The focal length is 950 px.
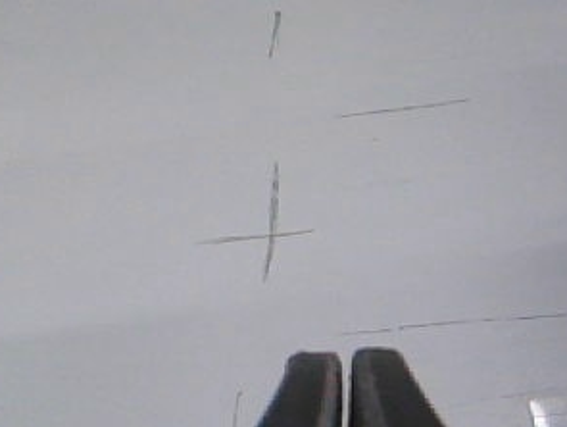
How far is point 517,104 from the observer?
1986mm

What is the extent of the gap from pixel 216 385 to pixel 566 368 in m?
0.521

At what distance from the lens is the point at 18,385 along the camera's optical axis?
60.77 inches

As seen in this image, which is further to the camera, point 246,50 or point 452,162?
point 246,50

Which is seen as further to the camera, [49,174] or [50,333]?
[49,174]

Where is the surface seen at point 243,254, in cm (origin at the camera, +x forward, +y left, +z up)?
(172.4, 7.3, -7.5)

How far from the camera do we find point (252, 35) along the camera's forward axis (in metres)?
2.518

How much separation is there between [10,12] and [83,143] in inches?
38.51

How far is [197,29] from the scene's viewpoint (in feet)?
8.539

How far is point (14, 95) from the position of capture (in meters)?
2.452

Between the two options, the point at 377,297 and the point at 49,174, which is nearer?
the point at 377,297

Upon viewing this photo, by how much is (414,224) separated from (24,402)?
718mm

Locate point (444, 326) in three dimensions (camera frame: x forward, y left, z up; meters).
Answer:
(1.475, -0.251, -0.176)

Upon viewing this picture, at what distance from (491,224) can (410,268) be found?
0.181 meters

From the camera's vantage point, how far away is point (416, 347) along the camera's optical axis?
1448 mm

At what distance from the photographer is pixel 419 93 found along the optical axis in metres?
2.098

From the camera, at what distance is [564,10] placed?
2.319 m

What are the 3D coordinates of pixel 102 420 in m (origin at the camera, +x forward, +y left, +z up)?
(1.446, 0.268, -0.308)

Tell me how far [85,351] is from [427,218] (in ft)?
2.080

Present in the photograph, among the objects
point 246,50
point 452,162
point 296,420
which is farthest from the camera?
point 246,50

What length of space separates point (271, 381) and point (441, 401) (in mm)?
260

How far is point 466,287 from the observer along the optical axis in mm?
1541

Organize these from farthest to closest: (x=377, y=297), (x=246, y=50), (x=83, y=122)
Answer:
(x=246, y=50), (x=83, y=122), (x=377, y=297)
